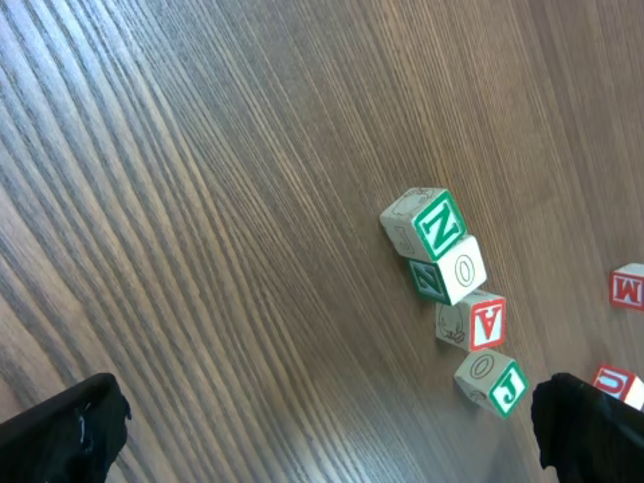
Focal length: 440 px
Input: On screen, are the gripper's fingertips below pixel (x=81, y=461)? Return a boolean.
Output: False
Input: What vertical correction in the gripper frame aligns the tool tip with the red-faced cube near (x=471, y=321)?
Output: Down 7.9 cm
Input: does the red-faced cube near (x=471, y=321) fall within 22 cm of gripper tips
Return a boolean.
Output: True
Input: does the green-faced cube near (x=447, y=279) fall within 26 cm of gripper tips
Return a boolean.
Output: True
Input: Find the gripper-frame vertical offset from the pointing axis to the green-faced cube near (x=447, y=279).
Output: Down 5.0 cm
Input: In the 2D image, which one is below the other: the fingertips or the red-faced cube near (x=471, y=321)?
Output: The fingertips
